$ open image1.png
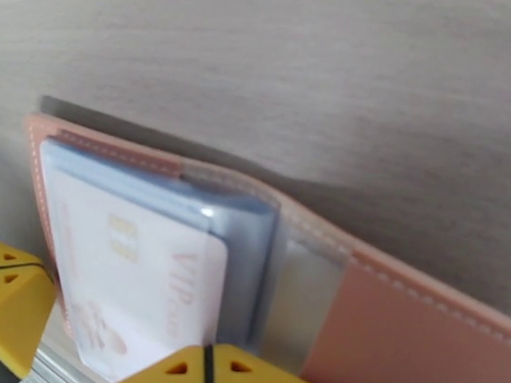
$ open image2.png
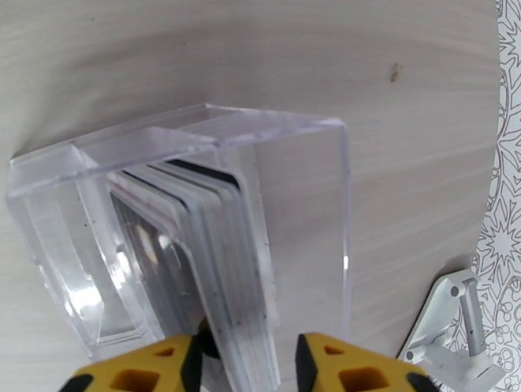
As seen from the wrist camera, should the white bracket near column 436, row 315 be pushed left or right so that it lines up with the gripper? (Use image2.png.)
left
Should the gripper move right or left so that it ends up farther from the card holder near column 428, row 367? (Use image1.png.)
left
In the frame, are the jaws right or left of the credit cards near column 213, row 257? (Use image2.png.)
right
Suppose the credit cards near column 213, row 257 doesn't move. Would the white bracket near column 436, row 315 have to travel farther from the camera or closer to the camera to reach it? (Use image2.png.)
closer
